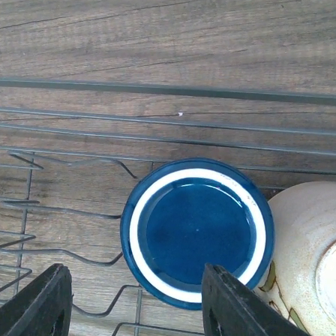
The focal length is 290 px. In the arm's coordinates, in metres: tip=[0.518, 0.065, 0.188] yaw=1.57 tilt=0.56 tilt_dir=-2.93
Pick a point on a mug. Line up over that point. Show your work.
Mug: at (197, 231)
Where the gripper would land: (151, 253)
Gap right in the image ≈ 0.025 m
Gap up in the image ≈ 0.012 m
Image right, in the arm's axes = (cos(yaw), sin(yaw)) = (cos(1.57), sin(1.57)) = (0.001, 1.000)
Image up, in the arm's axes = (-sin(yaw), cos(yaw)) = (-1.000, 0.001)
Move = gap right × image right + gap up × image up = 0.025 × (0.001, 1.000) + 0.012 × (-1.000, 0.001) = (-0.012, 0.025) m
Goal = tip + move = (0.518, 0.065) + (-0.012, 0.025) = (0.506, 0.090) m
Distance to move = √((-0.012)² + 0.025²) = 0.028 m
Lined up already (within 0.02 m)? 0.028 ≥ 0.02, so no
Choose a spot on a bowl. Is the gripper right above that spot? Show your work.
Bowl: at (329, 258)
Where the gripper would land: (151, 253)
Gap right in the image ≈ 0.098 m
Gap up in the image ≈ -0.004 m
Image right, in the arm's axes = (cos(yaw), sin(yaw)) = (cos(1.57), sin(1.57)) = (0.001, 1.000)
Image up, in the arm's axes = (-sin(yaw), cos(yaw)) = (-1.000, 0.001)
Move = gap right × image right + gap up × image up = 0.098 × (0.001, 1.000) + (-0.004) × (-1.000, 0.001) = (0.004, 0.098) m
Goal = tip + move = (0.518, 0.065) + (0.004, 0.098) = (0.522, 0.163) m
Distance to move = √(0.004² + 0.098²) = 0.098 m
Lined up (within 0.02 m)? 0.098 ≥ 0.02, so no
